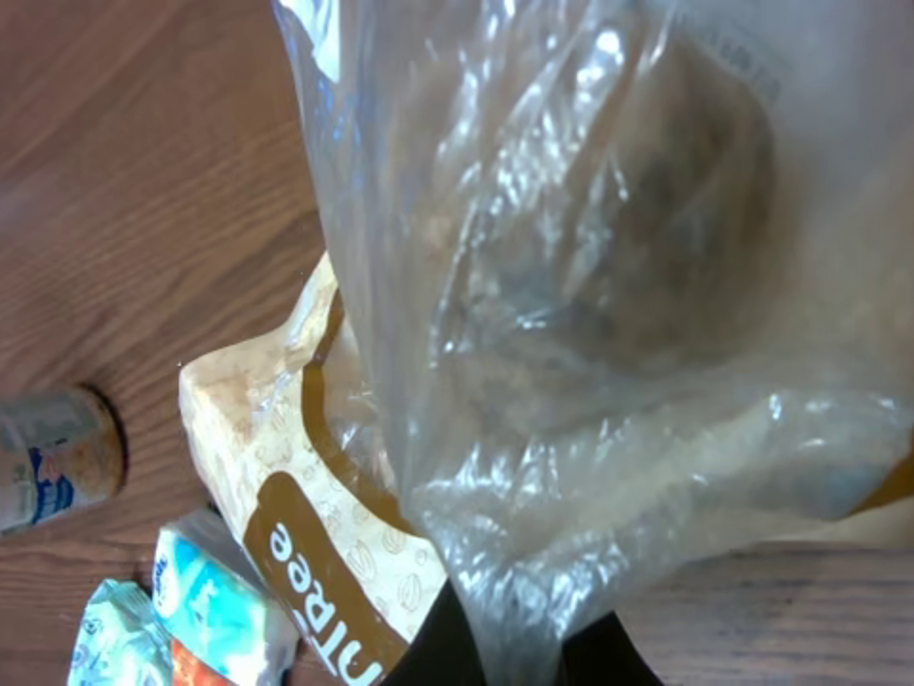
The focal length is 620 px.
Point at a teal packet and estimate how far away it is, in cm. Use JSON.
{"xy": [120, 654], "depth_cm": 32.2}
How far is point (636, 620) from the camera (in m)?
0.203
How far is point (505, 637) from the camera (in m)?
0.065
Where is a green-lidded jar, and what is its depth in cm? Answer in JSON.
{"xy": [27, 448], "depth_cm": 28.8}
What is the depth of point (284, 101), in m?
0.238
